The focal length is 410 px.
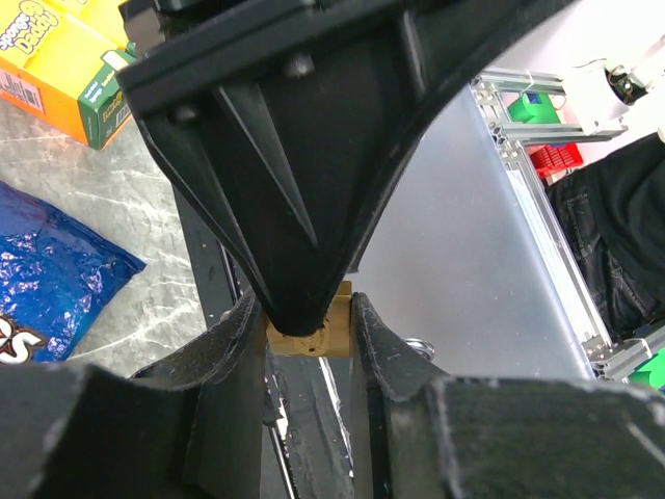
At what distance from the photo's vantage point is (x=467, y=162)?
0.646 m

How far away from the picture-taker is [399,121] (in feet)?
0.278

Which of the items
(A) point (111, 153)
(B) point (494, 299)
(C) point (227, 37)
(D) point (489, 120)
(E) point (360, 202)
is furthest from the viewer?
(D) point (489, 120)

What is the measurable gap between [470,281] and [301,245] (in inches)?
19.72

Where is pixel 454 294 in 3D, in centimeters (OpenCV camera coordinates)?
(16.5, 5.7, 54.3)

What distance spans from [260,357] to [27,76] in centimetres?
37.6

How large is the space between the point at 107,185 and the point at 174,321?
14.7 cm

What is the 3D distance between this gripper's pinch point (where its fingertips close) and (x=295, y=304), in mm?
33

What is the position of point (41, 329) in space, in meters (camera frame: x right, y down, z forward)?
(-0.221, 0.059, 0.306)

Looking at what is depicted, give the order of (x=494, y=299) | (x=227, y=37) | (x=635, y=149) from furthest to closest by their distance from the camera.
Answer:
(x=635, y=149)
(x=494, y=299)
(x=227, y=37)

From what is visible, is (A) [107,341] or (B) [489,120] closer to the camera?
(A) [107,341]

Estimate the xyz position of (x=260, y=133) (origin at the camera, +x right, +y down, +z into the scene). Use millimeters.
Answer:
(-16, -27, 92)

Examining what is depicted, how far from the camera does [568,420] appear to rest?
0.034 meters

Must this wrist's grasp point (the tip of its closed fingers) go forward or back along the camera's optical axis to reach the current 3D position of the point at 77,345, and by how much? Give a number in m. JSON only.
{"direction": "forward", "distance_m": 0.189}

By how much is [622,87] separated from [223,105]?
0.952m

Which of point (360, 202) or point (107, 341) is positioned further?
point (107, 341)

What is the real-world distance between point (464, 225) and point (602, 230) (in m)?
0.419

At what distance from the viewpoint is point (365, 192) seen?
0.312 feet

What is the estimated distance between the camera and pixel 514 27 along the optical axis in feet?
0.226

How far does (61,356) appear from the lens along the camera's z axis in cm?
31.0

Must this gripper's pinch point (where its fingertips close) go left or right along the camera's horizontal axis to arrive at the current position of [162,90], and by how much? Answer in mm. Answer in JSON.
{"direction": "left", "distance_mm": 30}

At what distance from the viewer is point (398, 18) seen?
74 millimetres

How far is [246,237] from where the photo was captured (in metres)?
0.110

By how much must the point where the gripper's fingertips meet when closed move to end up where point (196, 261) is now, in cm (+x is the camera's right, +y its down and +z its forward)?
(-13.0, -0.8, 26.1)

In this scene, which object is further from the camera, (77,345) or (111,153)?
(111,153)

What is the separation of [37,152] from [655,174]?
37.45 inches

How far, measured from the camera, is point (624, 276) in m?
0.809
